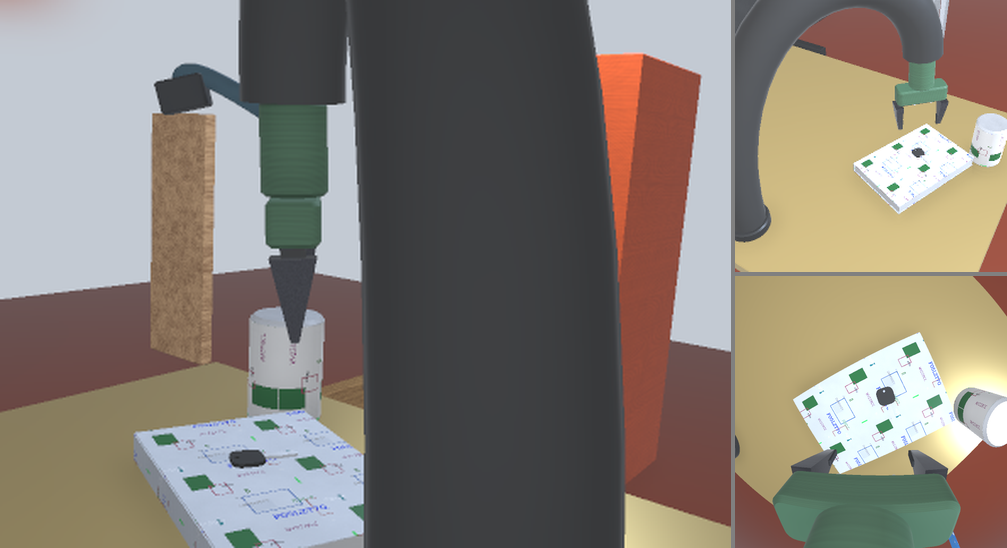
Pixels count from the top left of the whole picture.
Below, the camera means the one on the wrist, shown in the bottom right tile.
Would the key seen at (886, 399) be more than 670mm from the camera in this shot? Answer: no
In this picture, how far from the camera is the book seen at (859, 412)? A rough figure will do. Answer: 28cm.
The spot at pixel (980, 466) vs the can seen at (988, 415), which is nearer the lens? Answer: The nearer one is the can seen at (988, 415).
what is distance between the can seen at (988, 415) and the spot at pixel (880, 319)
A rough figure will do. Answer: It comes to 22cm.
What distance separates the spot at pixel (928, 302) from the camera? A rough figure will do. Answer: 25cm, roughly.
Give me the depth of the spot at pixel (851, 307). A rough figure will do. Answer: It's roughly 26cm from the lens.
